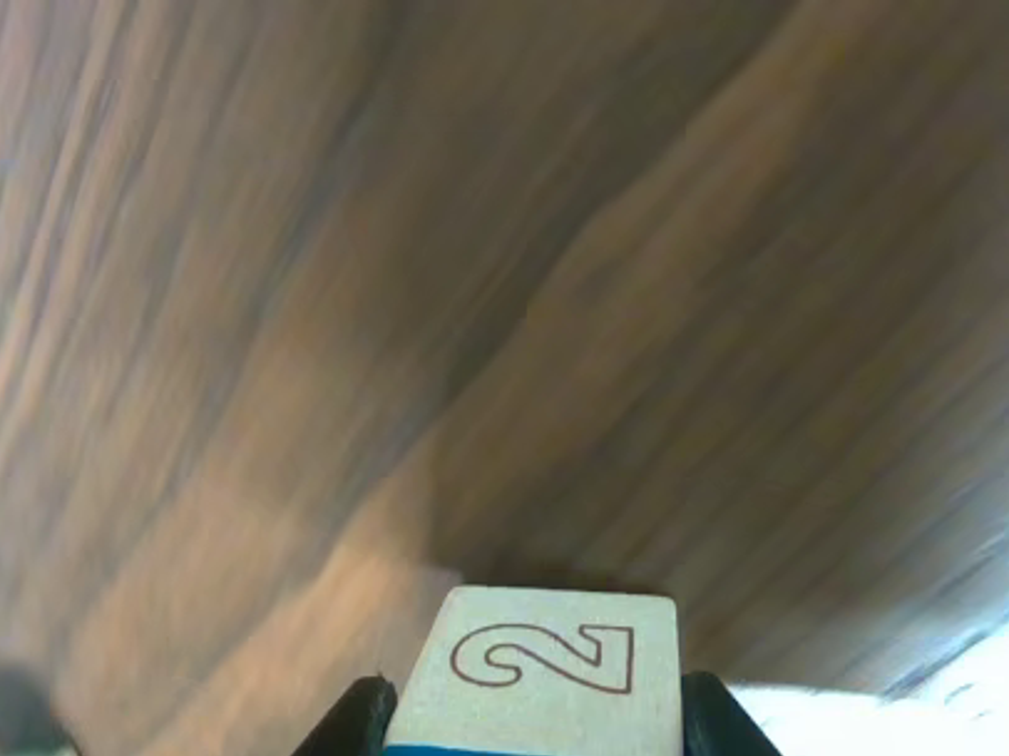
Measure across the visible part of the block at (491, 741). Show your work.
Actual size ≈ 2.8 cm
Edge pixels: (386, 741), (682, 741)
Apparent size = 682 - 386 = 296 px
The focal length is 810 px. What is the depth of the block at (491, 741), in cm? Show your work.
Depth = focal length * actual size / apparent size = 810 * 2.8 / 296 = 7.7 cm
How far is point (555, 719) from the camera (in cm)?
7.6
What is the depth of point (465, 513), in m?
0.11
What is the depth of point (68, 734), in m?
0.16
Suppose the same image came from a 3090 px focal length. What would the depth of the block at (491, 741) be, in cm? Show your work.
Depth = focal length * actual size / apparent size = 3090 * 2.8 / 296 = 29.2 cm
